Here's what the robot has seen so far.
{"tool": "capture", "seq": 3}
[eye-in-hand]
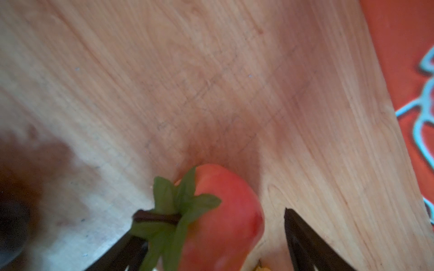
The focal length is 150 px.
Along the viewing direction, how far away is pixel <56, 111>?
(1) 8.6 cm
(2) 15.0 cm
1
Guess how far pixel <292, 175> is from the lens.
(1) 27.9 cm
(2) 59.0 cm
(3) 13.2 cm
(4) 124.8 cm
3
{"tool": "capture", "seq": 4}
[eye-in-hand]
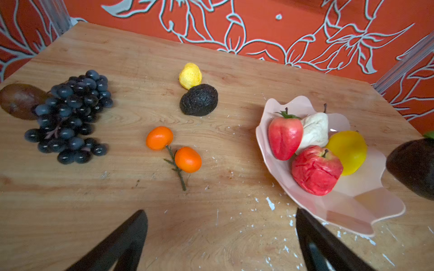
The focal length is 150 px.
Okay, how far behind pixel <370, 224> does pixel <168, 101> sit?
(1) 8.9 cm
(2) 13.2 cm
2
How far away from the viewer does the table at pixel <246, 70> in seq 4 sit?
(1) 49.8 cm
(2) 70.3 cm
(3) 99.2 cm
1
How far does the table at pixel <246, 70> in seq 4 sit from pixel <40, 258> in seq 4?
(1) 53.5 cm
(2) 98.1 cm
1
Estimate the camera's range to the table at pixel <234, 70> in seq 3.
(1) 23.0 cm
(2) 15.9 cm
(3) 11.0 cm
3
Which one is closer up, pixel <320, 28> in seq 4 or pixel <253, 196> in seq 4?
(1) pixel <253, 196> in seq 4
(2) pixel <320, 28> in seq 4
1
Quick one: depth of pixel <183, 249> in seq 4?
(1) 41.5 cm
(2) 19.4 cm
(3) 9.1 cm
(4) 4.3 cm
2
